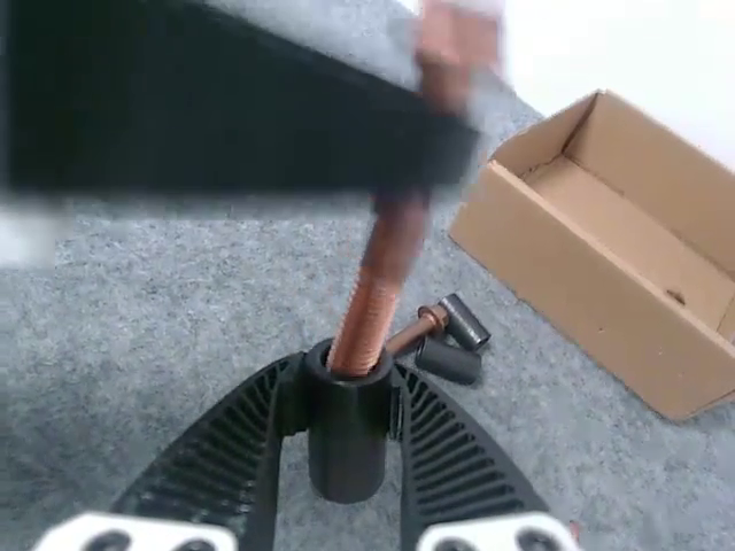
Q1. does pixel (698, 179) exceed 1000 millimeters in distance from the camera
(yes/no)
A1. no

Q2. does pixel (416, 338) exceed 390 millimeters in distance from the camera
(yes/no)
A2. no

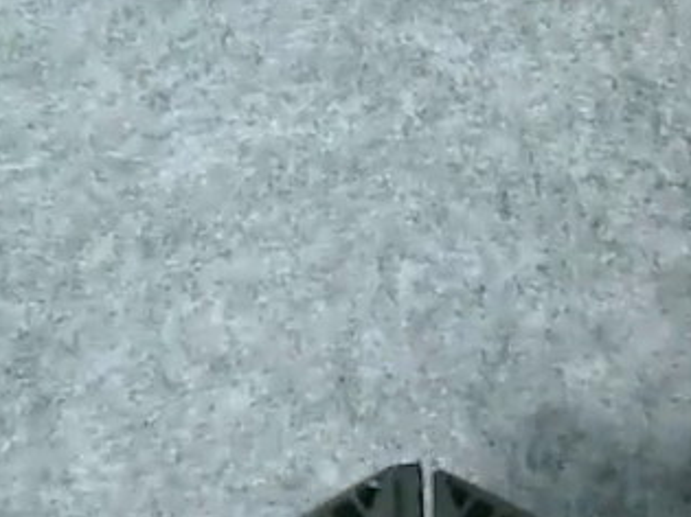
Q3. does pixel (356, 353) exceed 80 millimeters in distance from the camera
(yes/no)
A3. yes

Q4. does pixel (494, 224) exceed 100 millimeters in distance from the camera
(yes/no)
A4. yes

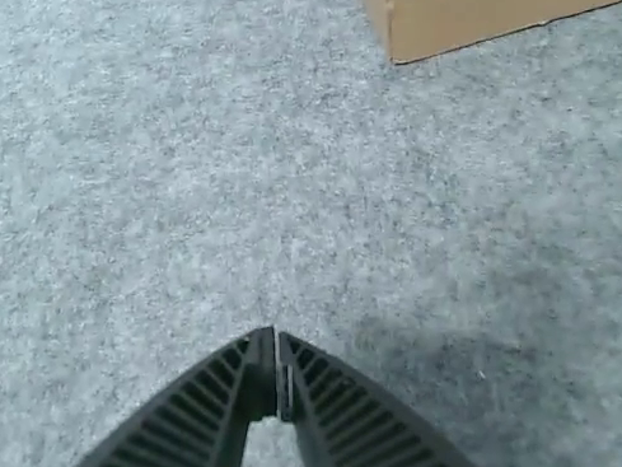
Q5. does pixel (129, 269) exceed 120 millimeters in distance from the camera
(yes/no)
A5. yes

Q6. does pixel (84, 265) exceed 410 millimeters in distance from the camera
(yes/no)
A6. no

